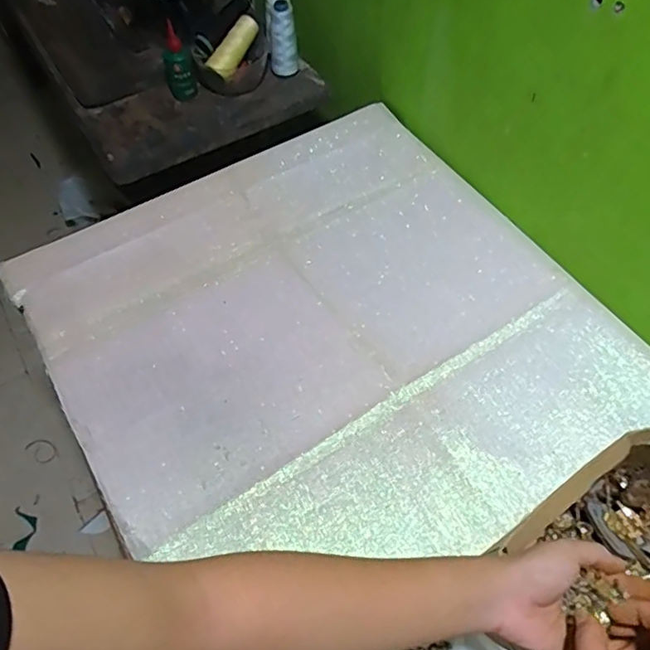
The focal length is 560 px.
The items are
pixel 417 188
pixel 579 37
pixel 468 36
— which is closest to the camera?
pixel 579 37

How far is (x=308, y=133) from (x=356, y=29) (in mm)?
210

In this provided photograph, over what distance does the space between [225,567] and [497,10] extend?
643 millimetres

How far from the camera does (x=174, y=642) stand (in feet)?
0.955

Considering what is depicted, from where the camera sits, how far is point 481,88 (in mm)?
713

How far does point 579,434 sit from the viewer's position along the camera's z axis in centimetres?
60.3

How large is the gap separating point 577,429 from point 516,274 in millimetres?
212

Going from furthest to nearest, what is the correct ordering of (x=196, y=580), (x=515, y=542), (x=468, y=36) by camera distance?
(x=468, y=36) → (x=515, y=542) → (x=196, y=580)

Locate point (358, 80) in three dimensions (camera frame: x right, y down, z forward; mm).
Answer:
(55, -401, 913)

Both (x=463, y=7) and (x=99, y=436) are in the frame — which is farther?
(x=463, y=7)

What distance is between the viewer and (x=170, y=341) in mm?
670

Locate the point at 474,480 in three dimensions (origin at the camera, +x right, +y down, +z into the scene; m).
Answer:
(0.153, 0.159, 0.576)

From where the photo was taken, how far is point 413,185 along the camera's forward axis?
802mm

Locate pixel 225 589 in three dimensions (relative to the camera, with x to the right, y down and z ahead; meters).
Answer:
(-0.059, 0.156, 0.327)

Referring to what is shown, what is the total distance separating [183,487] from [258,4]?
0.877 m

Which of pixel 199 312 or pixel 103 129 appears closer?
pixel 199 312

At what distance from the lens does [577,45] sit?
568 mm

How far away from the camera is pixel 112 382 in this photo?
24.90 inches

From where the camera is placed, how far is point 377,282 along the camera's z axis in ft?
2.339

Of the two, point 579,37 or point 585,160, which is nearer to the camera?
point 579,37

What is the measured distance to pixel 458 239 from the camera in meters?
0.752

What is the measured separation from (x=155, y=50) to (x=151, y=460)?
0.770 metres

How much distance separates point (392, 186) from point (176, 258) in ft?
1.060
